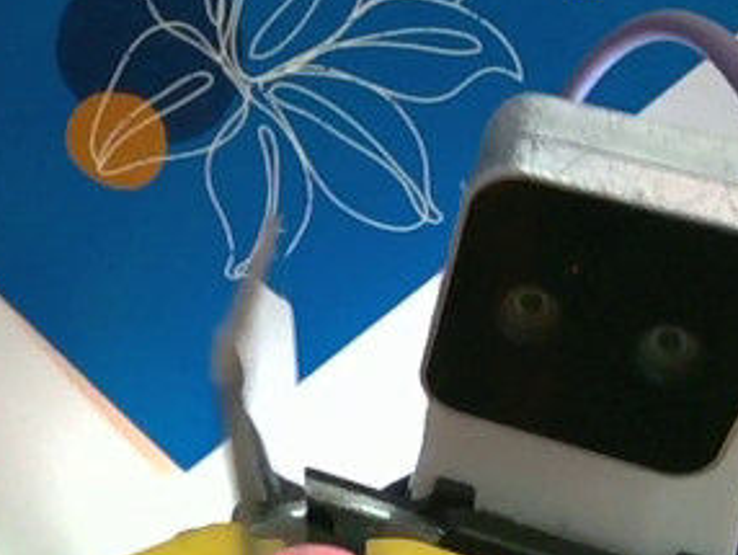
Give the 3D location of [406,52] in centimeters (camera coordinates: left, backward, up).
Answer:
(-2.0, -56.4, 12.6)

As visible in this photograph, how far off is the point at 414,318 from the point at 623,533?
0.454 m

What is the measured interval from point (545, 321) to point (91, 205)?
50.6 cm

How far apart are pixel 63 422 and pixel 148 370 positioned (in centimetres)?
7.3

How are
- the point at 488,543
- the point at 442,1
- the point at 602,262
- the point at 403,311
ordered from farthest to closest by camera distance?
the point at 403,311
the point at 442,1
the point at 488,543
the point at 602,262

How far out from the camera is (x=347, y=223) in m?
0.604

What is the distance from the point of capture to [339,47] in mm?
564

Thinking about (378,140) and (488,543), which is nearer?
(488,543)

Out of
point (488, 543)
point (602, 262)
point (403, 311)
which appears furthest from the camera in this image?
point (403, 311)

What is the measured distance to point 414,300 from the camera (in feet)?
2.040

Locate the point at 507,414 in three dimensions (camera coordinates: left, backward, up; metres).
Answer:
(-0.020, -0.154, -0.020)

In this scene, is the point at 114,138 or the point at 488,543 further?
the point at 114,138

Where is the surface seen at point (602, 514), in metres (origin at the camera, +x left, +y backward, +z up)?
(-0.038, -0.172, -0.039)

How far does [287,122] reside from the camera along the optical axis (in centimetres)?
58.2

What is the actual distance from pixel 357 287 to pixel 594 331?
1.577ft

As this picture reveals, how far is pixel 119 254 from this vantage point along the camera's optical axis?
0.618 meters

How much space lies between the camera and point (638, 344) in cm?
14.0

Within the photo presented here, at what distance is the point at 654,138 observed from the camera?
137 mm

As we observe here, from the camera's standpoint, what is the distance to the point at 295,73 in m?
0.571

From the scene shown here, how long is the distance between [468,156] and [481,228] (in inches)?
17.97

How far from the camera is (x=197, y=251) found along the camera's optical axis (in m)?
0.615

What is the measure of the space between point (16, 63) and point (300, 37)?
16.8cm

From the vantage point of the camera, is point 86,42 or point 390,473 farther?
point 390,473
